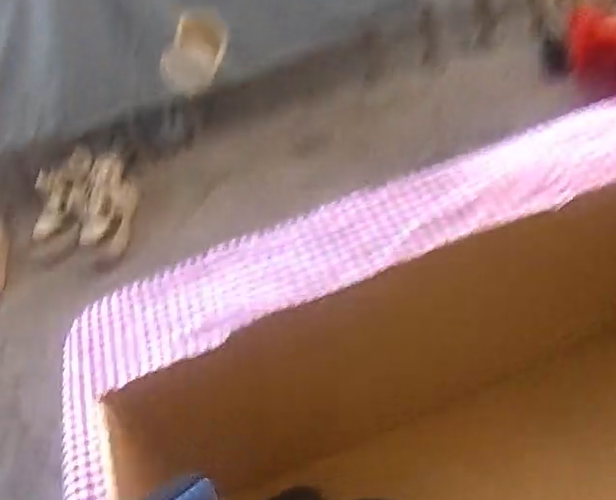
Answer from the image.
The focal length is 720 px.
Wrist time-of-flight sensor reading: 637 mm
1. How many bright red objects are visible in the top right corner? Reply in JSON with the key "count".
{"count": 1}
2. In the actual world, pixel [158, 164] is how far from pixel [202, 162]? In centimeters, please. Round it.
about 12 cm
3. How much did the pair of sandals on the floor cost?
Can't tell from the photo.
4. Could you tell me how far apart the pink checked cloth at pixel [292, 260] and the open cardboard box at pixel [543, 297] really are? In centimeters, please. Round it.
about 21 cm
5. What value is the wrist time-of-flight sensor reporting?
The wrist time-of-flight sensor reports 637 mm.
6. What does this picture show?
A blurry view looking down into an open cardboard box with pink and white checked cloth along its edge, with a pair of pale sandals and a few other items on the floor beyond.
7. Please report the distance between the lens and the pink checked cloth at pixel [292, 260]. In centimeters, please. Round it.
about 51 cm
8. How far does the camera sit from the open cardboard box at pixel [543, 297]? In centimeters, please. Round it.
about 35 cm
